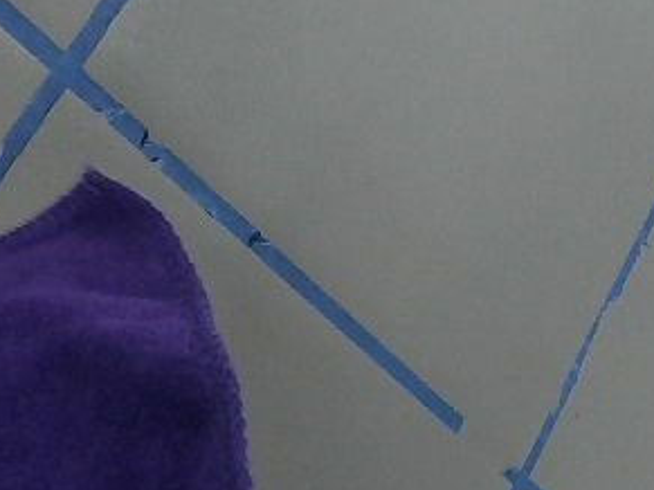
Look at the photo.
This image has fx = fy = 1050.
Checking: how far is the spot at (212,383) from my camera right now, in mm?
Approx. 212 mm
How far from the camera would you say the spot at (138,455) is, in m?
Approx. 0.210 m
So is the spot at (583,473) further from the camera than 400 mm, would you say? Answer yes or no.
Yes
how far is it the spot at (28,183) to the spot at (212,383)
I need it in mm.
Approx. 229 mm
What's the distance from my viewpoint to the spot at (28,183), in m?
Approx. 0.412 m
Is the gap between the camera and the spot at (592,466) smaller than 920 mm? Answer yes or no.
Yes
